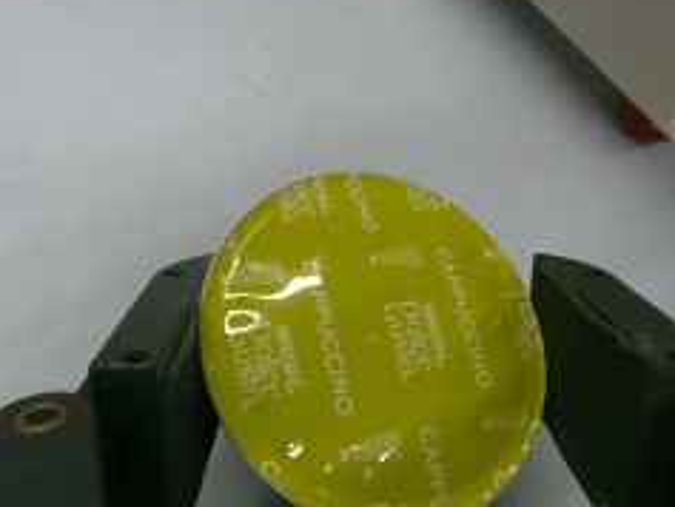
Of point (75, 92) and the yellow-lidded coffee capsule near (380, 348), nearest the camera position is the yellow-lidded coffee capsule near (380, 348).
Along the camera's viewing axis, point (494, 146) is 15.5 cm out.
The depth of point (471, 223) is 9.3 cm.
